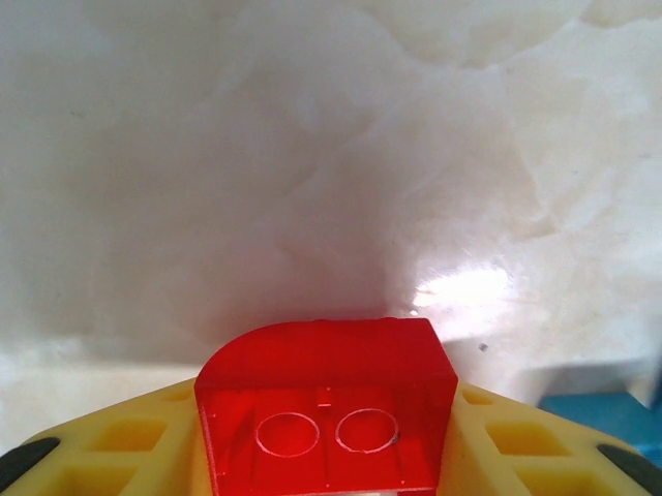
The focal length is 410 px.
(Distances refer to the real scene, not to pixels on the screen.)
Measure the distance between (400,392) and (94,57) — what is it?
0.080 metres

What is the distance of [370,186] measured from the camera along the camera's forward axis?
86 mm

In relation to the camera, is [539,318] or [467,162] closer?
[467,162]

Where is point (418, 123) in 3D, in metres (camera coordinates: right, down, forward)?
(0.019, -0.025, 0.081)

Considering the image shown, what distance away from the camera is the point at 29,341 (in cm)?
9.2

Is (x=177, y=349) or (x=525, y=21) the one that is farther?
(x=177, y=349)

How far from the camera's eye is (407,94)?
78mm

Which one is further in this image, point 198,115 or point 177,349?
point 177,349

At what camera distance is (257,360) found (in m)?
0.079

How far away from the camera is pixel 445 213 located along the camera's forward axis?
91 mm

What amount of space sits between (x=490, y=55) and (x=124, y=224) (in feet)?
0.260

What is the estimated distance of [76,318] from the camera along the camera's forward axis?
91 mm

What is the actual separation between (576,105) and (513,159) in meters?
0.016

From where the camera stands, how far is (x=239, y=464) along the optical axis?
78 mm

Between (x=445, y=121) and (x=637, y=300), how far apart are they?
0.079 meters

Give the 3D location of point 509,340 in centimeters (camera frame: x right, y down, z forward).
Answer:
(5.1, 2.4, 11.1)

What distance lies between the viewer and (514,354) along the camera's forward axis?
0.375 ft

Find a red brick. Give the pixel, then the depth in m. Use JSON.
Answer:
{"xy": [326, 398], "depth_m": 0.075}
